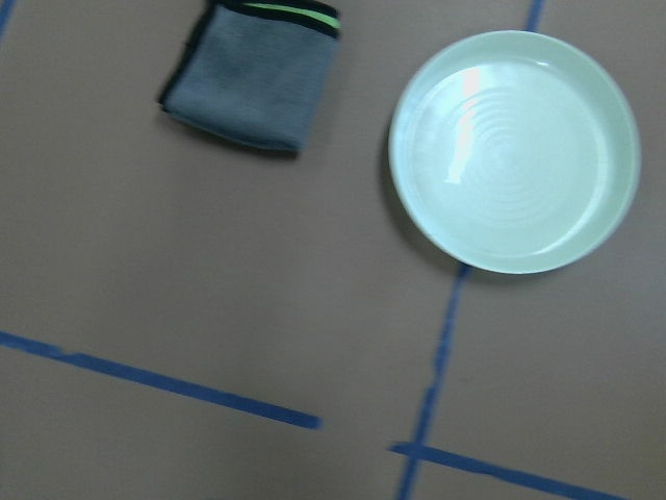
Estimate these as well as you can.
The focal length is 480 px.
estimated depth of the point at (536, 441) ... 13.7 in
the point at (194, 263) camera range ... 13.9 in
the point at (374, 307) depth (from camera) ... 14.0 in
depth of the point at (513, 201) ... 14.3 in
